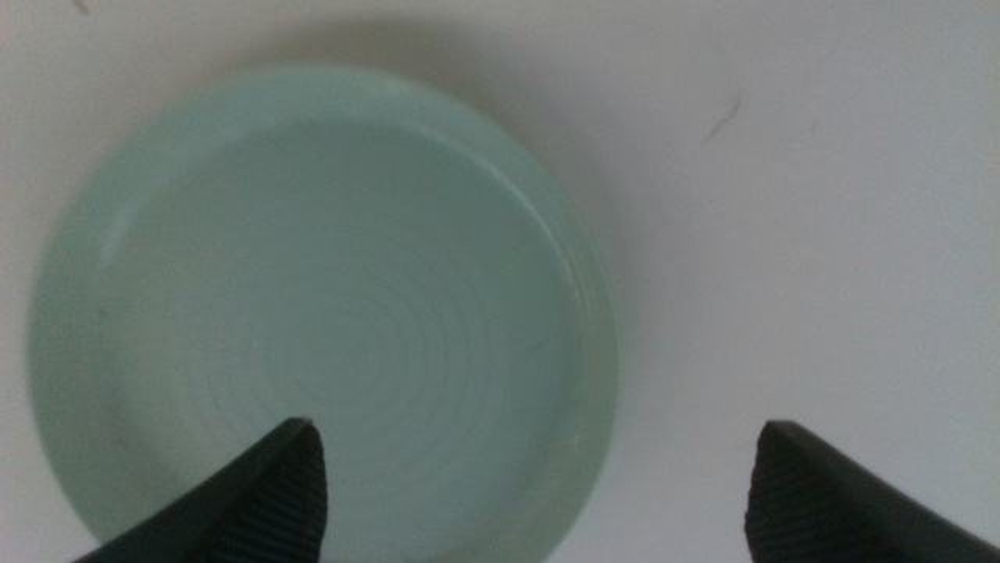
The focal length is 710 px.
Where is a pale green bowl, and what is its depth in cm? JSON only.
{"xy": [321, 313], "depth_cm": 23.3}
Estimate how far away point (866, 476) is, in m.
0.095
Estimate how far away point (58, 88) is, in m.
0.239
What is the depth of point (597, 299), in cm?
23.3
